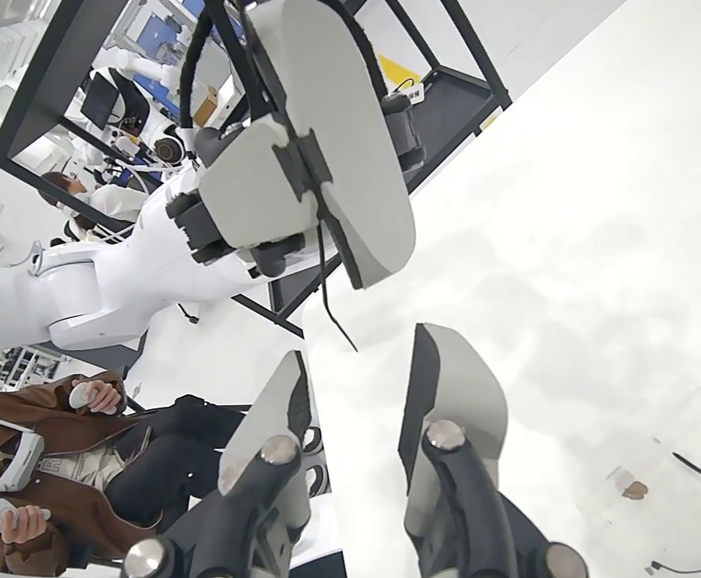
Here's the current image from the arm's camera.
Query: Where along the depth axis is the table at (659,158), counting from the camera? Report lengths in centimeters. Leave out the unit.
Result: 30.1
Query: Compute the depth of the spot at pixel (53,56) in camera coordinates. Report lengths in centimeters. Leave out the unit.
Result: 64.3
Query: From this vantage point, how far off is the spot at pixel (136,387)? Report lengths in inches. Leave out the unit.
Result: 98.9
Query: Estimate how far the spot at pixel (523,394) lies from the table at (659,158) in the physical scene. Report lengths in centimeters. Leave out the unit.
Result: 22.8
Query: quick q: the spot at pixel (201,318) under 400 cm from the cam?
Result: yes
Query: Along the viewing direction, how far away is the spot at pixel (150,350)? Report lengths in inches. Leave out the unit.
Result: 105.6
